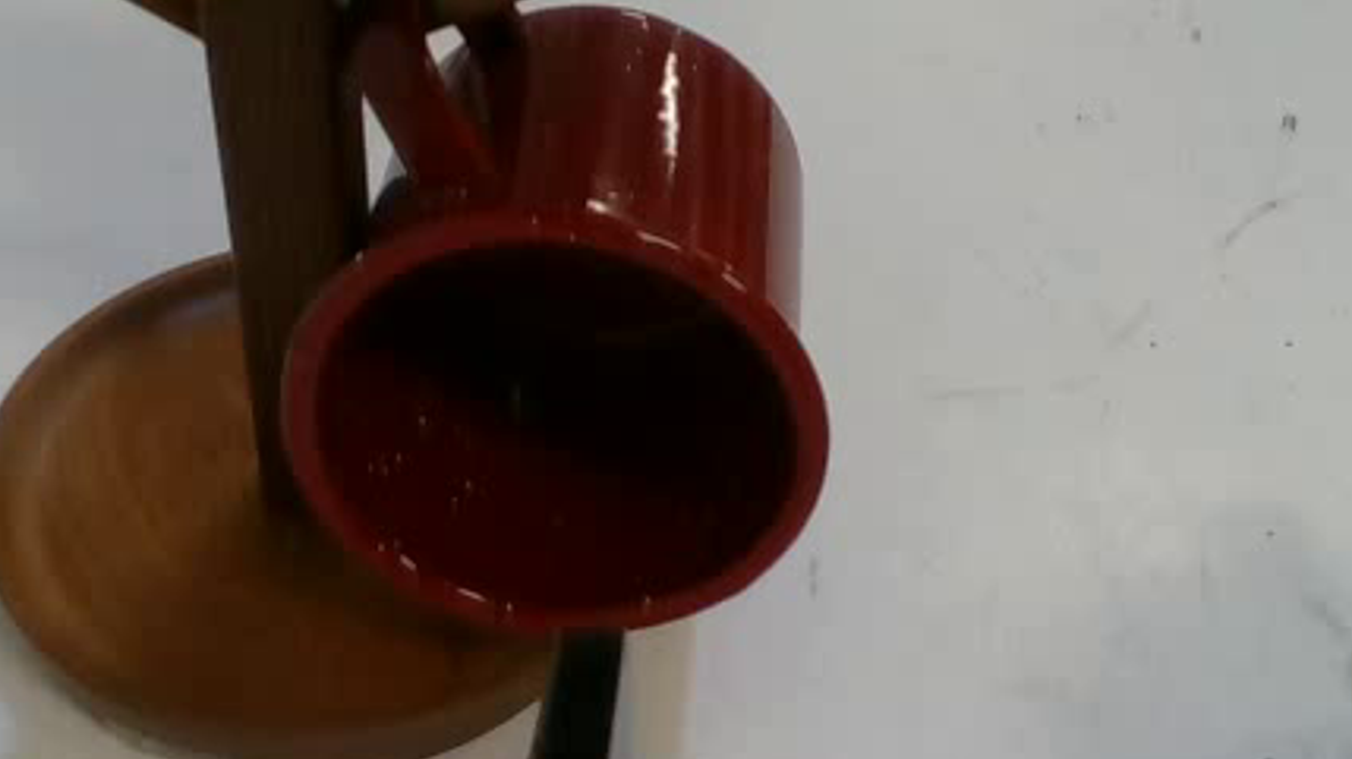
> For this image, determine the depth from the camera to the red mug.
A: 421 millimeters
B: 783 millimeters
A
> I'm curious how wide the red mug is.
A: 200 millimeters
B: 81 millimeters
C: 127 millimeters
B
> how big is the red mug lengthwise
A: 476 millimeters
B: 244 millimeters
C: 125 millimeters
C
